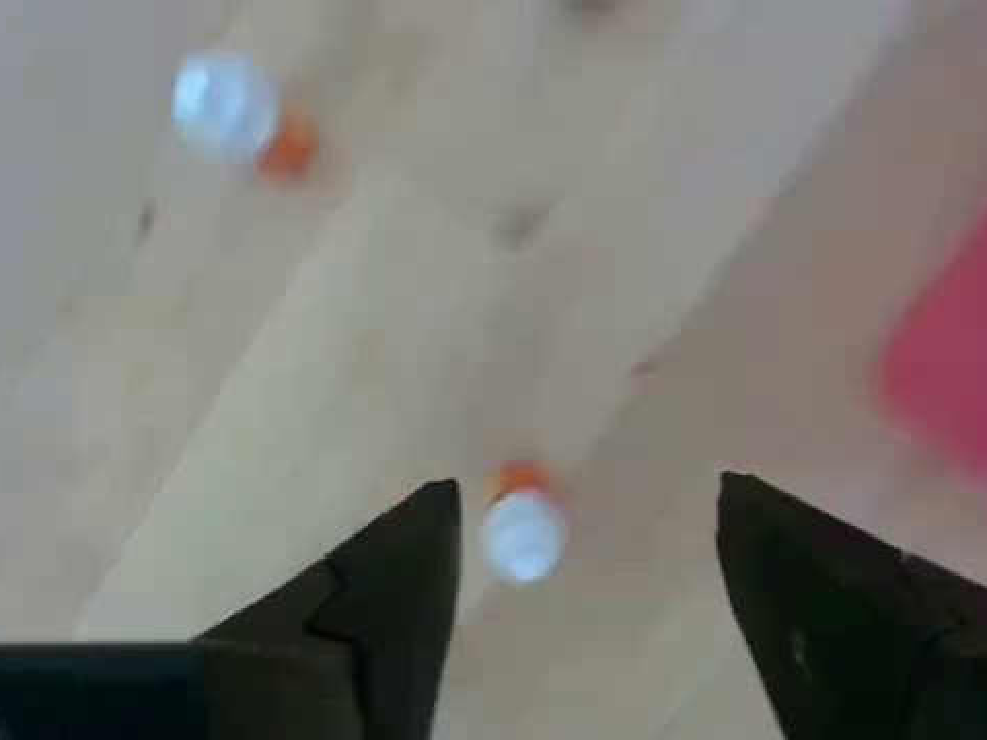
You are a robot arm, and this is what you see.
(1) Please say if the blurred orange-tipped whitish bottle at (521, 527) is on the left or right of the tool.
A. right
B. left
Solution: B.
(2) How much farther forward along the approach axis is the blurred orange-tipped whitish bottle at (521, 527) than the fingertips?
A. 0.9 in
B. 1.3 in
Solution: B.
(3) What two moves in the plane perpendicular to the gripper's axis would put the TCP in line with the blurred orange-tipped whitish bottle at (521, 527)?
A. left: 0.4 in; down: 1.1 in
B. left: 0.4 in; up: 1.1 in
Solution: A.
